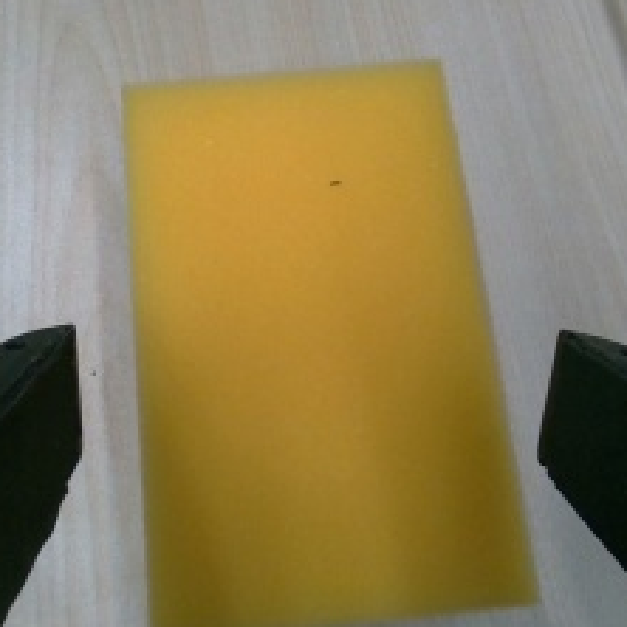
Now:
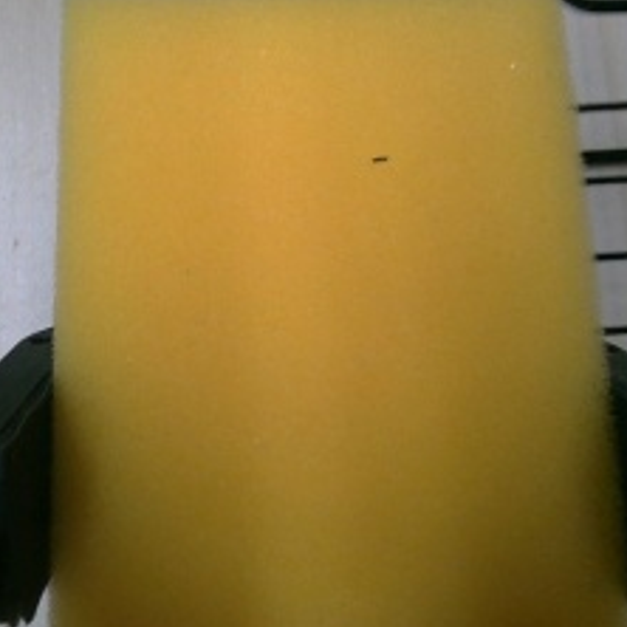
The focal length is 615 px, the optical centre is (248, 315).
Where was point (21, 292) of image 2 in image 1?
out of view
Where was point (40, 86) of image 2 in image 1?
out of view
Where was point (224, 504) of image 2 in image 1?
out of view
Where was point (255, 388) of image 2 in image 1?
out of view
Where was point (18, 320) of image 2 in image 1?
out of view
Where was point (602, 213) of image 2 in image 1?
out of view
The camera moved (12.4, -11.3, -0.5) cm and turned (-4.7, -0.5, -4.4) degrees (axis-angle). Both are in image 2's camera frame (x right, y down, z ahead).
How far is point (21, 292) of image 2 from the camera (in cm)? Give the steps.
Same point in image 1: out of view, so can't triangulate
Estimated depth ≈ 17.1 cm
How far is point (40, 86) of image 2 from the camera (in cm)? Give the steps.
Same point in image 1: out of view, so can't triangulate
Estimated depth ≈ 17.9 cm
